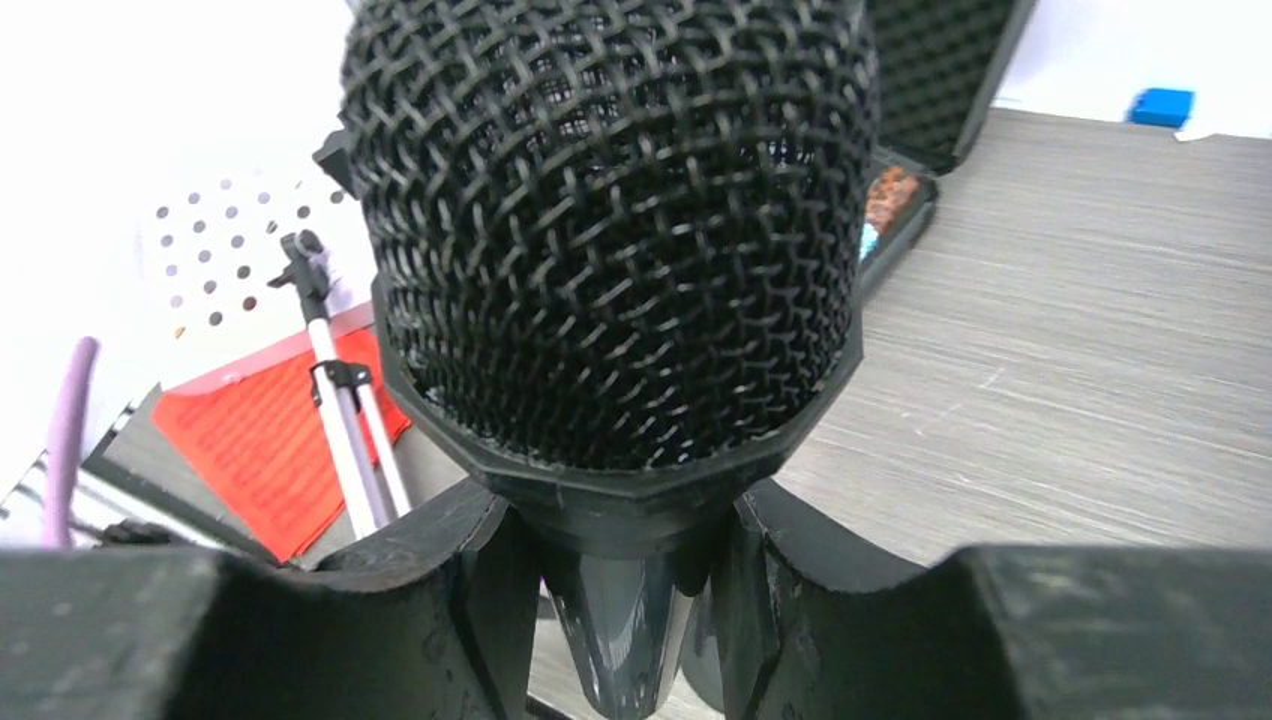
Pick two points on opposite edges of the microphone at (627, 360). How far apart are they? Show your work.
Actual size ~ 5.7 cm
Edges: (384, 360), (858, 360)
Size in pixels = 858 - 384 = 474 px
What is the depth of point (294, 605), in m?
0.040
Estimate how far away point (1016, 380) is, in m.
0.552
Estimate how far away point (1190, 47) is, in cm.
58.8
